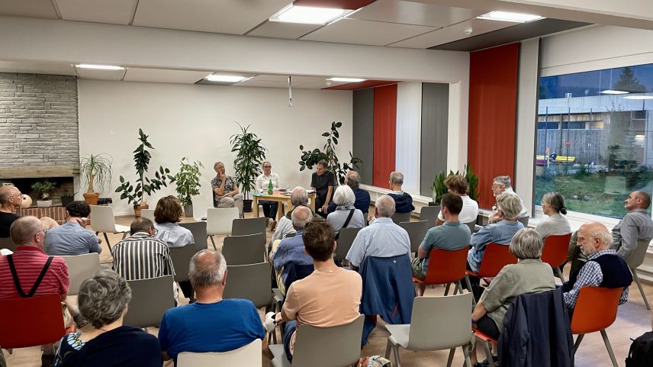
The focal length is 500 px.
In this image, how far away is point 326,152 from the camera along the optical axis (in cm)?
1231

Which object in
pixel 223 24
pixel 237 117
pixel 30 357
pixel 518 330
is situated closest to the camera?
pixel 518 330

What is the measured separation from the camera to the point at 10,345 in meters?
3.11

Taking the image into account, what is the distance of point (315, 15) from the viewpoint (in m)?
5.50

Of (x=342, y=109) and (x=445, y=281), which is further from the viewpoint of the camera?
(x=342, y=109)

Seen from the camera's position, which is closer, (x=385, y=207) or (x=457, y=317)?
(x=457, y=317)

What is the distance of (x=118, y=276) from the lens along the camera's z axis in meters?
2.19

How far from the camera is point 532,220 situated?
7.16 m

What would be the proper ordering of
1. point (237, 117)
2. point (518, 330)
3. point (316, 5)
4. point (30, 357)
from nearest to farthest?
1. point (518, 330)
2. point (30, 357)
3. point (316, 5)
4. point (237, 117)

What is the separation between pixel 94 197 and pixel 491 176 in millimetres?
7589

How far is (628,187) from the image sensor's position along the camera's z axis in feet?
20.0

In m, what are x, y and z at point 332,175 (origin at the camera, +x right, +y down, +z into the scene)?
(0.11, -0.13, 8.33)

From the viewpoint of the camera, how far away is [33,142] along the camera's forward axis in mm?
9633

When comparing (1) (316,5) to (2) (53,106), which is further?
(2) (53,106)

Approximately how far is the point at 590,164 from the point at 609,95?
2.96 feet

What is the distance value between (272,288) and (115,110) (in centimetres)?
769

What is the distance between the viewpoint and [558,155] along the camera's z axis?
6.98 metres

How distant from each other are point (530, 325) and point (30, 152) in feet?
32.1

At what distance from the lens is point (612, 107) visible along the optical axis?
624 centimetres

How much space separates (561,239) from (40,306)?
423cm

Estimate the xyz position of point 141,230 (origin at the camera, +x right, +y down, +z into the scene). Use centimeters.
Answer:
(-139, 35, 372)

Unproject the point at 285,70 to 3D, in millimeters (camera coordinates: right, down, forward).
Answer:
(-570, -1575, 6934)

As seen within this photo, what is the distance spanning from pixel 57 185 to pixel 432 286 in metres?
8.12
